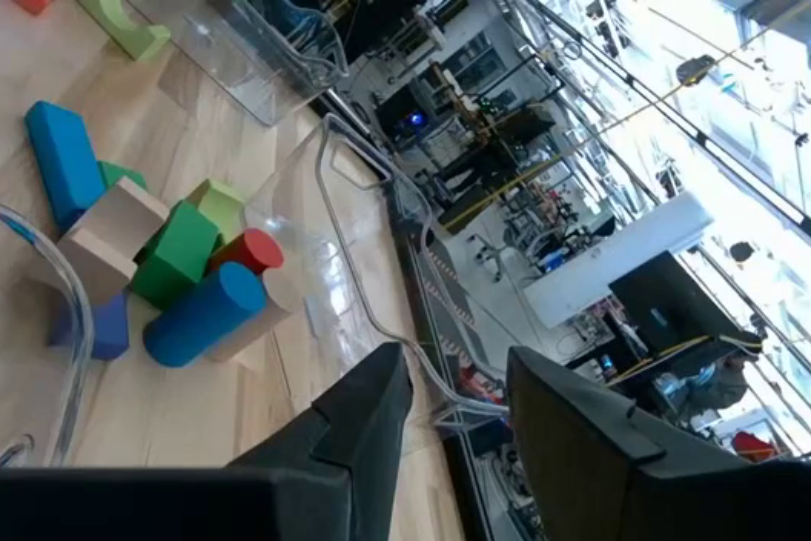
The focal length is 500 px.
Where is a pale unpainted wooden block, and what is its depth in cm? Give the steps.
Position in the image: (278, 286)
Edges: (214, 358), (290, 282)
Size in pixels = √((290 − 214)² + (358 − 282)²) = 107 px
Actual size ≈ 6.4 cm
Depth = focal length × actual size ÷ size in pixels = 500 × 6.4 ÷ 107 = 29.9 cm
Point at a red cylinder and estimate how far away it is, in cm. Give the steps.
Position in the image: (252, 248)
Edges: (218, 249), (281, 253)
Size in pixels = √((281 − 218)² + (253 − 249)²) = 63 px
Actual size ≈ 3.6 cm
Depth = focal length × actual size ÷ size in pixels = 500 × 3.6 ÷ 63 = 28.6 cm
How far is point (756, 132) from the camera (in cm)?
380.3
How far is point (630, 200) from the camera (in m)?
4.422
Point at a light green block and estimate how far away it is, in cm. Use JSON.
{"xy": [143, 39], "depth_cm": 39.9}
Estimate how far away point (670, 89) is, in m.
4.240
